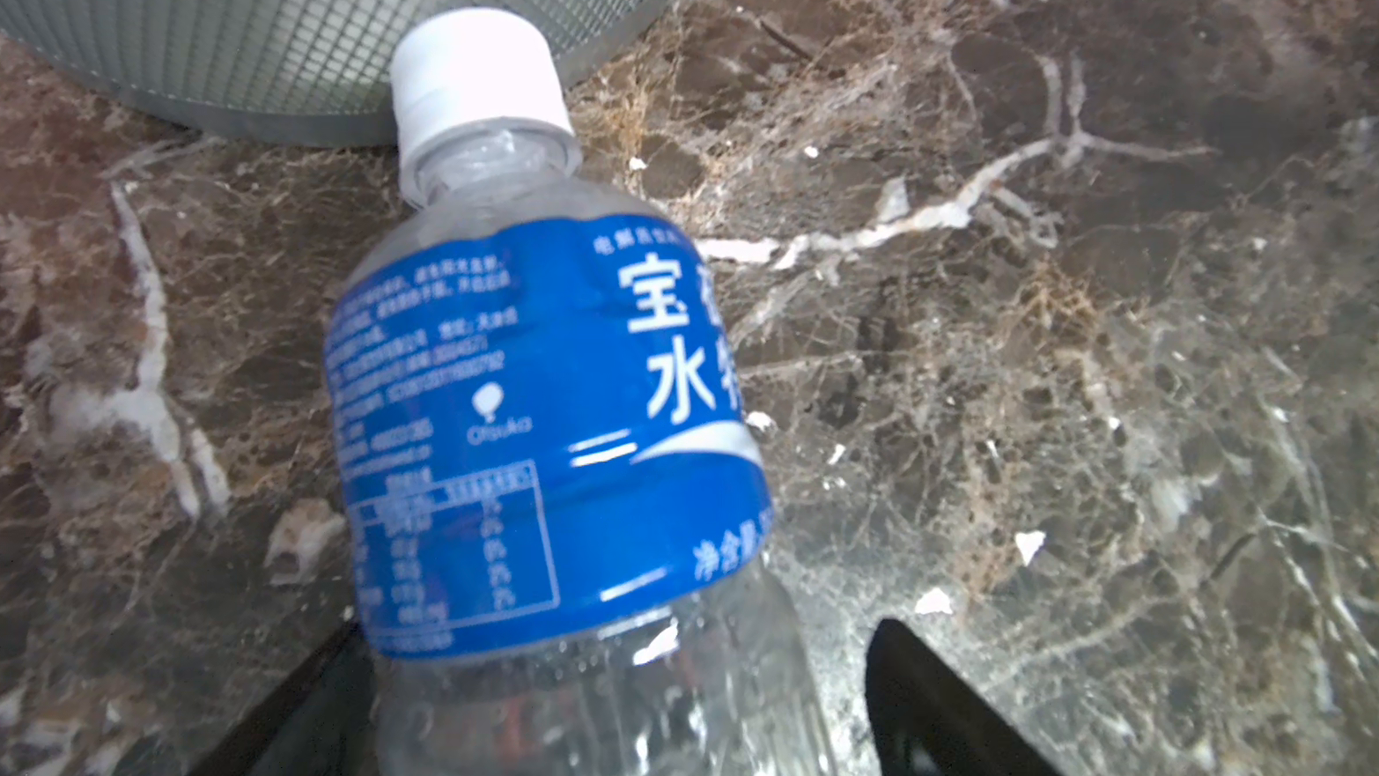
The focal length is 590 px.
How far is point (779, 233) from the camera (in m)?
0.15
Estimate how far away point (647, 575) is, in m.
0.07
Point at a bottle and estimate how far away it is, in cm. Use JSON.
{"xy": [487, 454], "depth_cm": 6.8}
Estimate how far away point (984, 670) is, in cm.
13.3
